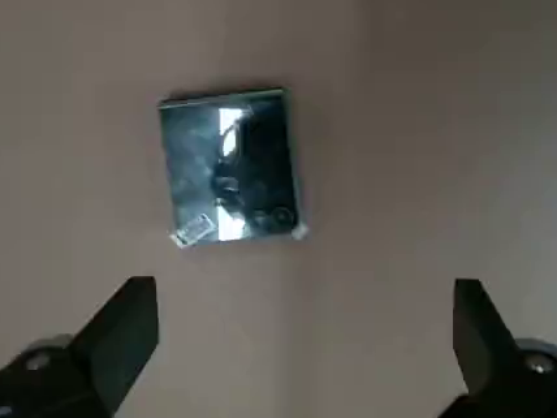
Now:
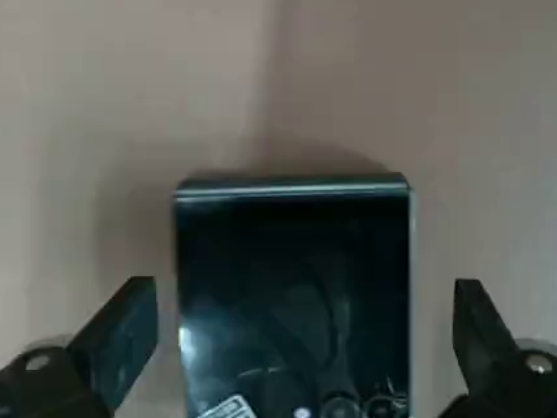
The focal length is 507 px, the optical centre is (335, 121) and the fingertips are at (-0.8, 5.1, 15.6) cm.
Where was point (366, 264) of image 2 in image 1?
[265, 136]
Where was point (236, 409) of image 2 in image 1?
[203, 221]
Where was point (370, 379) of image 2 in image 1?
[273, 199]
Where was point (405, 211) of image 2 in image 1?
[281, 104]
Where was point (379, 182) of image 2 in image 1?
[268, 89]
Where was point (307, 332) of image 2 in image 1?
[238, 177]
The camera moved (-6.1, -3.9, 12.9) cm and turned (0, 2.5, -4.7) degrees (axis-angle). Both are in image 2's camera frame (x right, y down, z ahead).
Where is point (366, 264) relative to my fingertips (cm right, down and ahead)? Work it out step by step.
In image 1: (265, 136)
Lens distortion: small
With the camera's turn undone = (265, 136) rotated by (0, -2.5, 4.7) degrees = (241, 129)
Parallax in y = 129 - 264 = -135 px
Pixels from centre = 129 - 121 = 8 px
Depth = (focal length * move down - pixels from centre * move ahead) / parallax = (507 * (-3.9) - 8 * 12.9) / (-135) = (-1977.3 - 103.2) / (-135) = -2080.5 / (-135) = 15.4 cm
Right of the camera = (x - centre x) * depth / focal length = (366 - 335) * 15.4 / 507 = 0.9 cm
Down from the camera = (y - centre y) * depth / focal length = (264 - 121) * 15.4 / 507 = 4.3 cm
From the fingertips = (right, down, depth) - fingertips = (0.9, 4.3, 15.4) - (-0.8, 5.1, 15.6) = (1.7, -0.8, -0.2) cm
Between the fingers? yes
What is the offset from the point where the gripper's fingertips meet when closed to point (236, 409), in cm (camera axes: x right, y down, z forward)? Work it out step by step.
In image 1: (203, 221)
Lens distortion: small
With the camera's turn undone = (203, 221) rotated by (0, -2.5, 4.7) degrees = (171, 210)
Parallax in y = 210 - 409 = -199 px
Pixels from centre = 210 - 121 = 89 px
Depth = (focal length * move down - pixels from centre * move ahead) / parallax = (507 * (-3.9) - 89 * 12.9) / (-199) = (-1977.3 - 1148.1) / (-199) = -3125.4 / (-199) = 15.7 cm
Right of the camera = (x - centre x) * depth / focal length = (236 - 335) * 15.7 / 507 = -3.1 cm
Down from the camera = (y - centre y) * depth / focal length = (409 - 121) * 15.7 / 507 = 8.9 cm
From the fingertips = (right, down, depth) - fingertips = (-3.1, 8.9, 15.7) - (-0.8, 5.1, 15.6) = (-2.3, 3.8, 0.1) cm
Between the fingers? no
